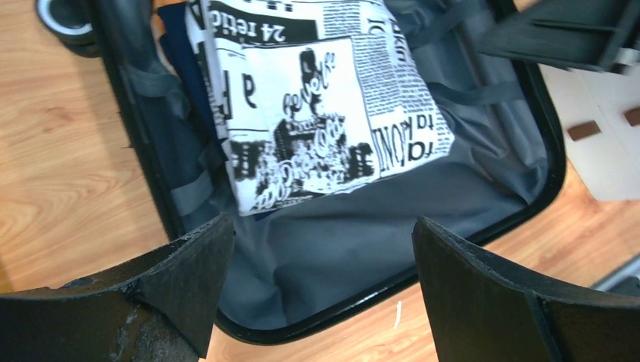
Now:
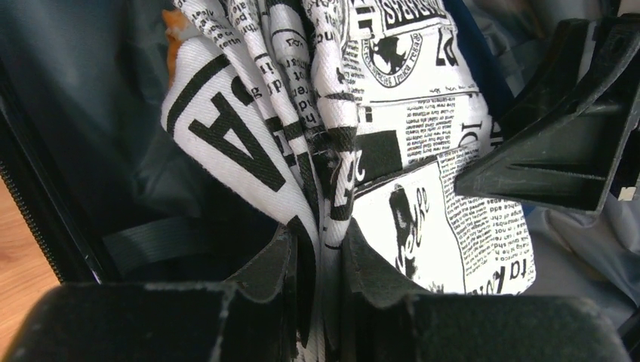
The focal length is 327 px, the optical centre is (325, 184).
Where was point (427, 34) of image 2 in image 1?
out of view
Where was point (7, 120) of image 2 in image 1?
out of view
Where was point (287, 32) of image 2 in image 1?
out of view
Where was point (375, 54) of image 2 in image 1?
out of view
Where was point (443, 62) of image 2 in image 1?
out of view
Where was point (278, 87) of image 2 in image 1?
out of view
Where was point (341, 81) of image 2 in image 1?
out of view
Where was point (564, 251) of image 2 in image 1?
[483, 176]
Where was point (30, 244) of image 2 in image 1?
[84, 113]
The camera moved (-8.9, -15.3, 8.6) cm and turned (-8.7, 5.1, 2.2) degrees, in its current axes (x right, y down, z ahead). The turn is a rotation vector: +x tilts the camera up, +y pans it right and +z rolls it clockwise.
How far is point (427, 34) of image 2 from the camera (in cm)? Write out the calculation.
Match in image 1: out of view, so can't triangulate
Depth by eye ~ 19.5 cm
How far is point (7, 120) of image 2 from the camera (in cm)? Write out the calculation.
Match in image 1: out of view, so can't triangulate
Depth by eye ~ 12.0 cm
